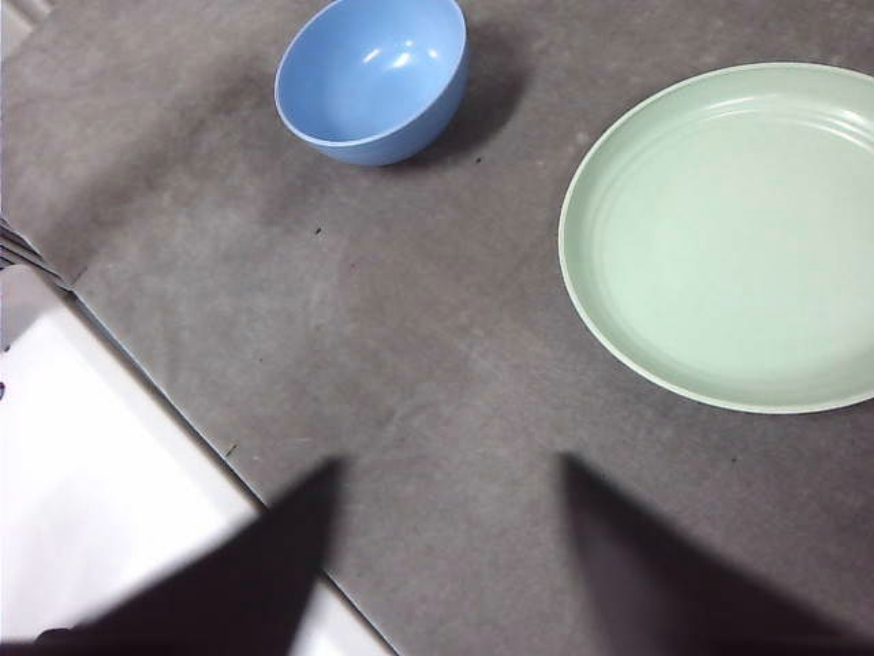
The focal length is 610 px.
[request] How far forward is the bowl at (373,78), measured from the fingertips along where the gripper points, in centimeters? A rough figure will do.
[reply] 40 centimeters
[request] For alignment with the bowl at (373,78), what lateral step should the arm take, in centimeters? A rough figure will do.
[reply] left 6 centimeters
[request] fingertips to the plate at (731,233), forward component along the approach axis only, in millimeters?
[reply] 228 millimeters
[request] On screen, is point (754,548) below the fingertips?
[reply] yes
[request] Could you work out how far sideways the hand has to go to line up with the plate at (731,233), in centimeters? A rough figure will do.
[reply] right 15 centimeters
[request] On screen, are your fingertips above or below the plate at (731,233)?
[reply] below
